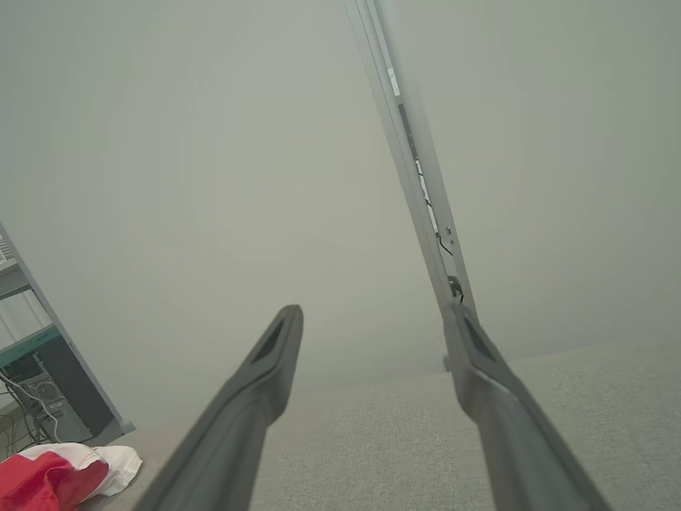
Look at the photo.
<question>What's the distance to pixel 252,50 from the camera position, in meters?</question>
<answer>Roughly 0.650 meters</answer>
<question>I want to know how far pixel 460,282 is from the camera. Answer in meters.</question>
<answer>Roughly 0.679 meters</answer>
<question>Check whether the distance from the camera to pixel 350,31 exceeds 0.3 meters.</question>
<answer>Yes</answer>
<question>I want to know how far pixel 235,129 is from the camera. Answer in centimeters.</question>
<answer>Roughly 69.9 centimeters</answer>
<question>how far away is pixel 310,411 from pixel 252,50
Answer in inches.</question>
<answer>Roughly 24.0 inches</answer>
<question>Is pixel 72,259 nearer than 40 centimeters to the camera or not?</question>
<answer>No</answer>
